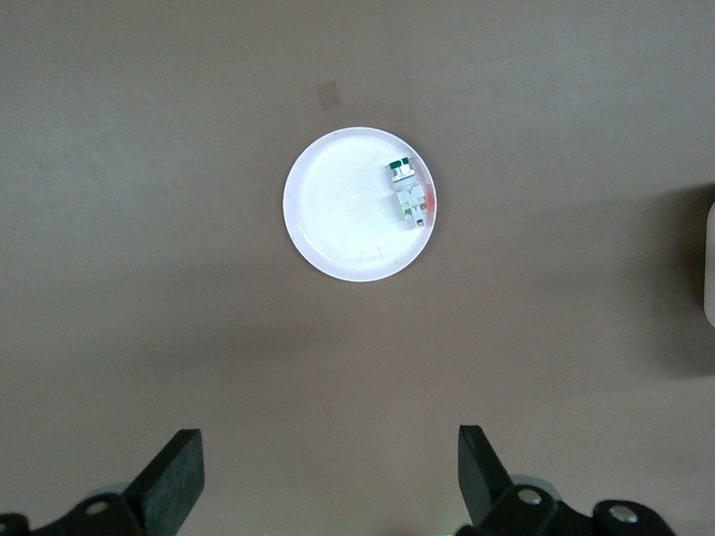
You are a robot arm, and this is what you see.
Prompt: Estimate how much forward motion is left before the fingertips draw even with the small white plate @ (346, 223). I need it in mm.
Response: 386 mm

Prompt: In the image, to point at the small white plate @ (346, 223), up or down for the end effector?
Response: up

